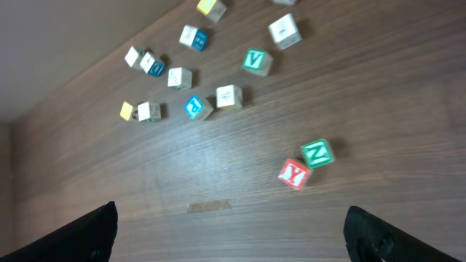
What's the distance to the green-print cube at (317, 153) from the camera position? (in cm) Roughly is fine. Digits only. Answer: 29
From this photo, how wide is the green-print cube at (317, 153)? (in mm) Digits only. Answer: 34
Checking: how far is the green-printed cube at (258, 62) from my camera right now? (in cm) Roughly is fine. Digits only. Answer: 33
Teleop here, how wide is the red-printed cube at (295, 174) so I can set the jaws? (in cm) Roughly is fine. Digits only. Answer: 3
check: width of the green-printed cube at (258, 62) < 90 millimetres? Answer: Yes
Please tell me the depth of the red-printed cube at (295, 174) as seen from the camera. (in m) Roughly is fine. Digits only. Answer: 0.30
